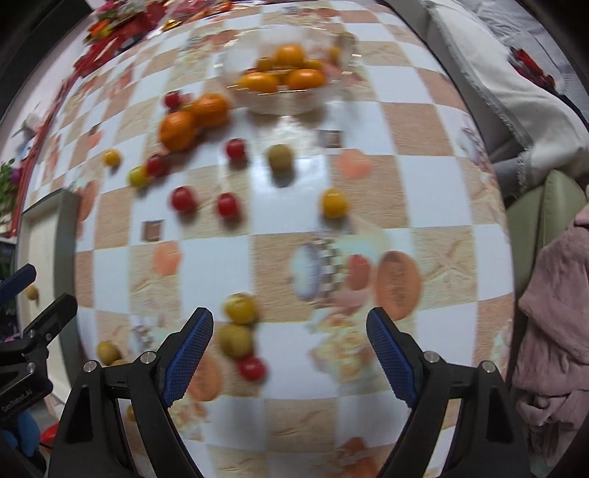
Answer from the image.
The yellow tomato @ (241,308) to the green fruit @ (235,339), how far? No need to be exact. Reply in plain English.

It's about 2cm.

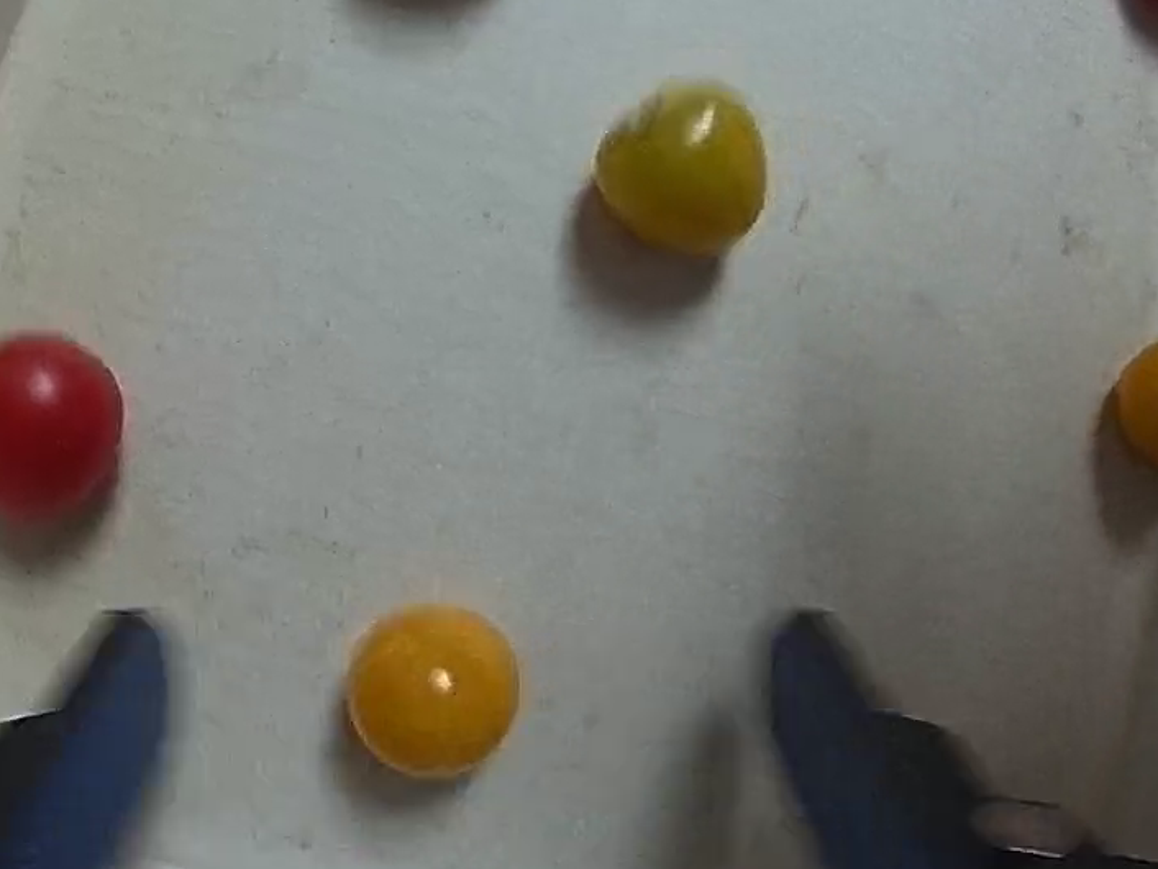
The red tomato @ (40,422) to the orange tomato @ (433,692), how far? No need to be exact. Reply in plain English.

It's about 6cm.

